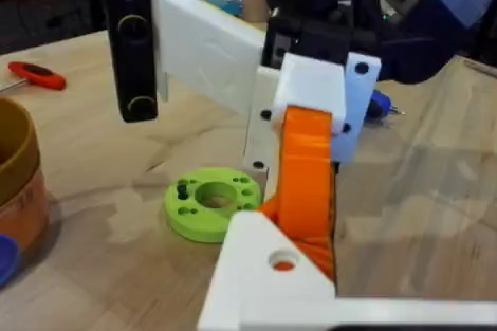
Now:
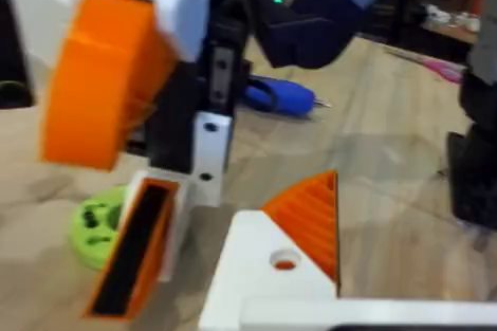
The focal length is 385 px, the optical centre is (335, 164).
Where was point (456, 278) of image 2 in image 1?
out of view
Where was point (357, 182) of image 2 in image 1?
[425, 194]
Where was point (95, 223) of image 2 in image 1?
[185, 196]
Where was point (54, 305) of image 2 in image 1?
[148, 260]
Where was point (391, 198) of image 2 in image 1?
[456, 211]
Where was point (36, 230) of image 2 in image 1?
[139, 195]
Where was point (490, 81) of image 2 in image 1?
out of view
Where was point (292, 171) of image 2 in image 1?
[360, 173]
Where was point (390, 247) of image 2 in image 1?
[450, 259]
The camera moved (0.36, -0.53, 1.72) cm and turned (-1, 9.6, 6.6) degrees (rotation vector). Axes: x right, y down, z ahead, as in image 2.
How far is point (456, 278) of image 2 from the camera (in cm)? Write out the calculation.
Match in image 1: out of view, so can't triangulate
Depth: about 37.1 cm
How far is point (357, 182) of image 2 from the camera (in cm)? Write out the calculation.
Match in image 1: (425, 194)
Lens distortion: small
Corrected for the turn = (425, 194) rotated by (1, -9.6, -6.6) degrees = (361, 180)
Parallax in x = 361 - 357 = 4 px, too small to triangulate
Depth: about 46.1 cm
